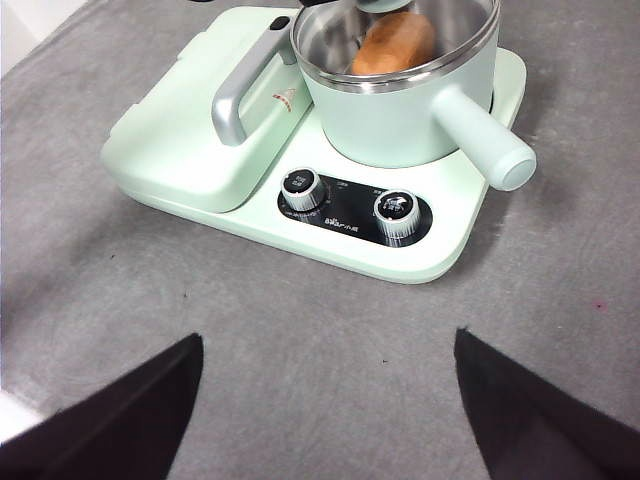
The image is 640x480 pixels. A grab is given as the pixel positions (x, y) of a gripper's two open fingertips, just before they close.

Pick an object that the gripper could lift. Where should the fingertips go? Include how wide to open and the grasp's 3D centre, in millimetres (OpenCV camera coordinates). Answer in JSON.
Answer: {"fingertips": [[363, 224], [434, 210]], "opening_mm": 54, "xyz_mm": [53, -16, 342]}

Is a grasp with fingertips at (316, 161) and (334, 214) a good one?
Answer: No

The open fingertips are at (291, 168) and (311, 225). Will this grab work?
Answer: Yes

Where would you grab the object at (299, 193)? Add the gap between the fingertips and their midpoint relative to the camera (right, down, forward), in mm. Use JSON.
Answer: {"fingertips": [[278, 176], [341, 202]], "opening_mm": 68, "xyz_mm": [-16, -42, 380]}

